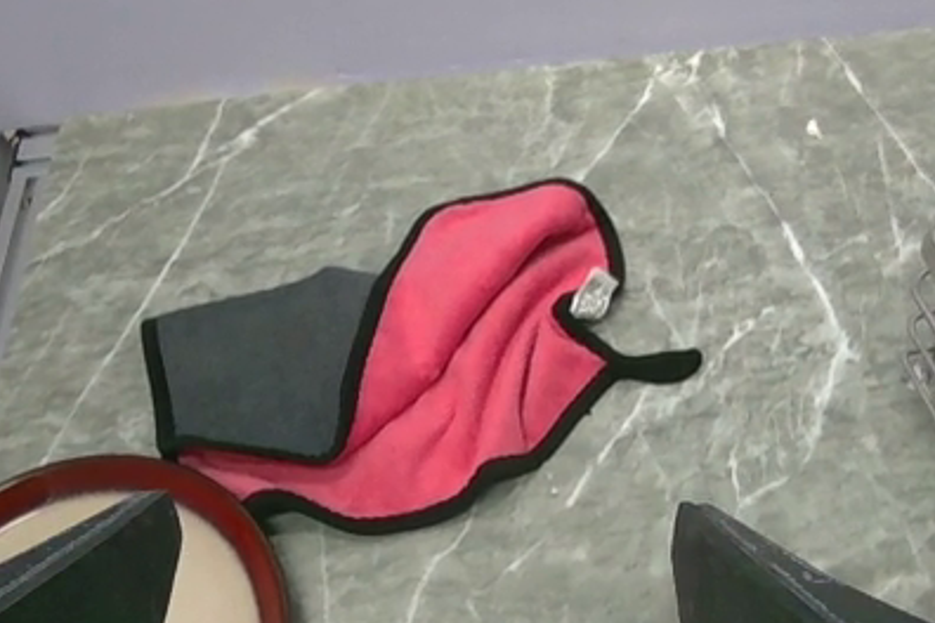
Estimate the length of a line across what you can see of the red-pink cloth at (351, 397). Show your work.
Physical size ≈ 24.7 cm
Endpoints: (182, 464), (619, 292)
Size in the image = √((619 − 182)² + (464 − 292)²) = 470 px
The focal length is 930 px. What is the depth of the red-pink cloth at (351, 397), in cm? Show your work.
Depth = focal length × physical size ÷ size in the image = 930 × 24.7 ÷ 470 = 48.9 cm
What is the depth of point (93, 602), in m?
0.117
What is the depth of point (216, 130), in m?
0.625
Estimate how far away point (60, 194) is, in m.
0.601
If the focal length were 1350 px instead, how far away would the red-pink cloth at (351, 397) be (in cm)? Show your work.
Depth = focal length × physical size ÷ size in the image = 1350 × 24.7 ÷ 470 = 70.9 cm
